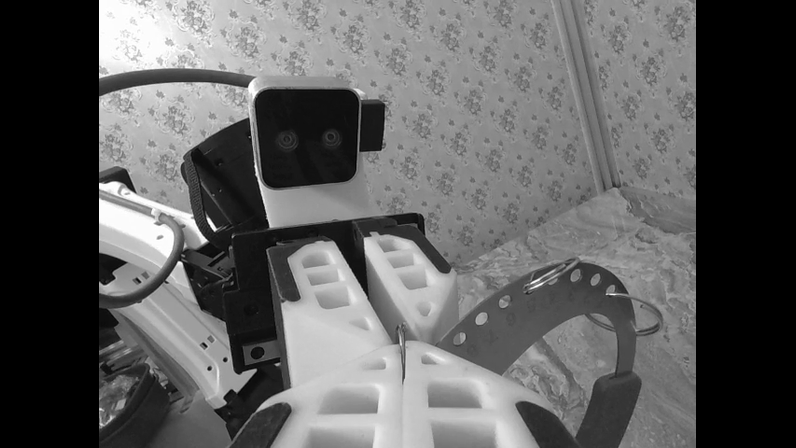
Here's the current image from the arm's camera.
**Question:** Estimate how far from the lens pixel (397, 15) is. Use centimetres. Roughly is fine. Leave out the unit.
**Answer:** 67

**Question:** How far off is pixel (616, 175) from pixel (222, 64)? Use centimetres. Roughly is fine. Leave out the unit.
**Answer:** 84

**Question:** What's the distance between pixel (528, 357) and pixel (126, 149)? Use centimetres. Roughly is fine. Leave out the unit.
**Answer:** 74

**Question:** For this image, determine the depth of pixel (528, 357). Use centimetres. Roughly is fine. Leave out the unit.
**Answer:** 49

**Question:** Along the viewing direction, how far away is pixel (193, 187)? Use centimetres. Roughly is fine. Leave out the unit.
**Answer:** 23

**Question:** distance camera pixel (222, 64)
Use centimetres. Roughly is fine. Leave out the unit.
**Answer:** 63

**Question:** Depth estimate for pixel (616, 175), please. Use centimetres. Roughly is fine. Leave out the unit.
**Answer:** 82

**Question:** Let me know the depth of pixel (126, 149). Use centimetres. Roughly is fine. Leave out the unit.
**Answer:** 63

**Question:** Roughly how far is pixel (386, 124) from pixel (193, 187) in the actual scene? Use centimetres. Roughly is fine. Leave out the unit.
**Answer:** 52

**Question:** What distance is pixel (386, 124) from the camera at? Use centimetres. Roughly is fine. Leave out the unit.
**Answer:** 72

